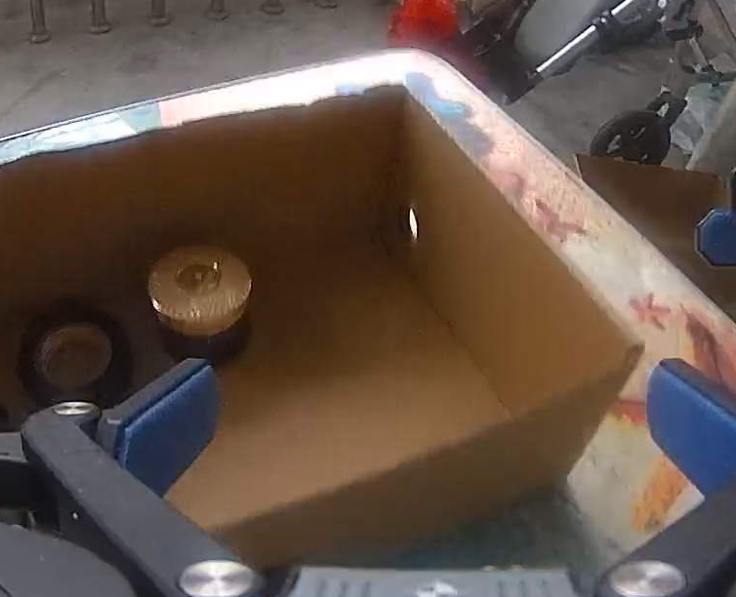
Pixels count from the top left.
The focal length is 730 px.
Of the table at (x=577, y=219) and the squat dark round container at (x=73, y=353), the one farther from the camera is the table.
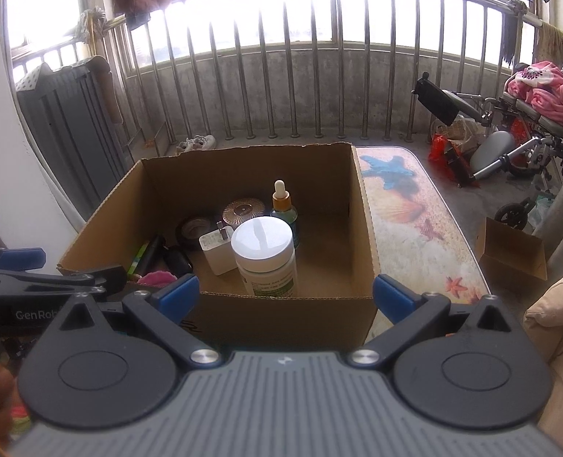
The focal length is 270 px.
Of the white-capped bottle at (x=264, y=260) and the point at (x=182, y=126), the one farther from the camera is the point at (x=182, y=126).
